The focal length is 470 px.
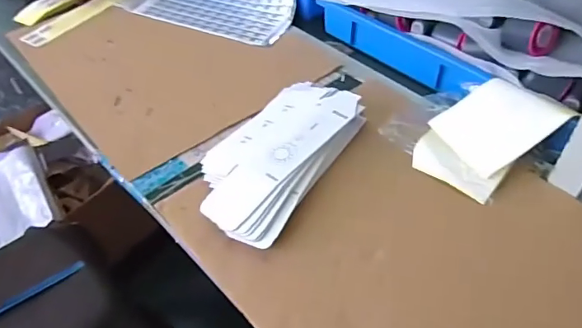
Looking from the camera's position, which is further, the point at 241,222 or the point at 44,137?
the point at 44,137

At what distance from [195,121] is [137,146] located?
3.74 inches

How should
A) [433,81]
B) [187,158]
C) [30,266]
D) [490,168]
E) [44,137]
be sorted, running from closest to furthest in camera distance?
[490,168]
[187,158]
[433,81]
[30,266]
[44,137]

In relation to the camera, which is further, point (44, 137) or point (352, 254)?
point (44, 137)

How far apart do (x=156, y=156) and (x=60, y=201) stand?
670mm

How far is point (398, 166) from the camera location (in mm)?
649

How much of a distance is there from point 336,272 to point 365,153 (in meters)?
0.19

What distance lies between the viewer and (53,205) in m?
1.16

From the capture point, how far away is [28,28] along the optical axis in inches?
36.61

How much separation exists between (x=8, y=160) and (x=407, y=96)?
998 millimetres

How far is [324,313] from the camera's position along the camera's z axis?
507mm

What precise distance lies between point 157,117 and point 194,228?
9.30 inches

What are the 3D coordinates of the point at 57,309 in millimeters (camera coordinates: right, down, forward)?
(-383, 239, 775)

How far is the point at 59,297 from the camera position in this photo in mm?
794

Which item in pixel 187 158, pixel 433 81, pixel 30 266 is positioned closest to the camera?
pixel 187 158

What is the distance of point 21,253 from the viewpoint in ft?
2.89

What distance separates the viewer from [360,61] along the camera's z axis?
867 millimetres

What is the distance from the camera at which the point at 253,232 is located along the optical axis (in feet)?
1.80

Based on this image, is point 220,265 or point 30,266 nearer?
point 220,265

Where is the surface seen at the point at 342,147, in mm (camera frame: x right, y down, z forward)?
(73, -24, 668)

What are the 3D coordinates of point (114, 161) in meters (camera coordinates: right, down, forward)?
(-0.261, -0.004, 0.699)

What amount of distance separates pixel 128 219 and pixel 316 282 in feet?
2.78

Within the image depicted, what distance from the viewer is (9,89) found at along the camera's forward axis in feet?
6.65
